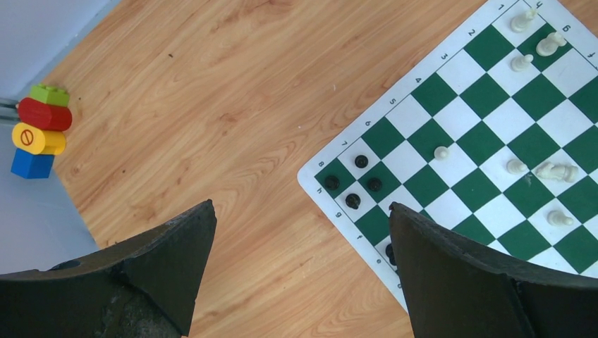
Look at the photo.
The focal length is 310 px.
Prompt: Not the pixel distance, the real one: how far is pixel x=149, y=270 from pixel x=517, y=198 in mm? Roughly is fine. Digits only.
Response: 367

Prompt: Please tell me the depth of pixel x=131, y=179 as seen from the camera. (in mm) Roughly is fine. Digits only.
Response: 443

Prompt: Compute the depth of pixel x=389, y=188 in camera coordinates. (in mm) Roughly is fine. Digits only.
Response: 360

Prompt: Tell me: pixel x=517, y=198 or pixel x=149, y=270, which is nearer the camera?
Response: pixel x=149, y=270

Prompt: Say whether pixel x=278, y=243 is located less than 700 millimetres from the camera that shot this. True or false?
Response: true

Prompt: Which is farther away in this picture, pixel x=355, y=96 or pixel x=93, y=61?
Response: pixel x=93, y=61

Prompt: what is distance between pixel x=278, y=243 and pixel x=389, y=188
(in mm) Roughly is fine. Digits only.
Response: 157

